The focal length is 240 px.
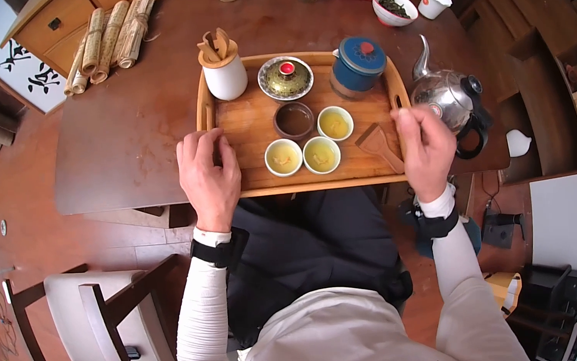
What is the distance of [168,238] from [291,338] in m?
0.896

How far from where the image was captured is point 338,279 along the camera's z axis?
0.429 m

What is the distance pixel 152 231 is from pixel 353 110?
1.025 metres

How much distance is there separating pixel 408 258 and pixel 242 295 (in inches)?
33.06

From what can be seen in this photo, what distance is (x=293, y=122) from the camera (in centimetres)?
38.8

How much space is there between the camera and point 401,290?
0.472 m

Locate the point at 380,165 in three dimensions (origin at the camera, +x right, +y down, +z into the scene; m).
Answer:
(0.160, -0.028, 0.389)

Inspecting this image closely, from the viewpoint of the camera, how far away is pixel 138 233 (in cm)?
95.3

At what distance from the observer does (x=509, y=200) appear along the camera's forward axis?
1.193m

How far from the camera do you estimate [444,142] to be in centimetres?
22.3

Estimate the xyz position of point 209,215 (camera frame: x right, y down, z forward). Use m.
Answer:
(-0.106, 0.046, 0.304)

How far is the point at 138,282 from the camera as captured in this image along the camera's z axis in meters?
0.594

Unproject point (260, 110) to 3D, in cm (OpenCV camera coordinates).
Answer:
(-4.8, -12.2, 39.8)

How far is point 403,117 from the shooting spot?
0.797ft

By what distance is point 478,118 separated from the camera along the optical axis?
281mm
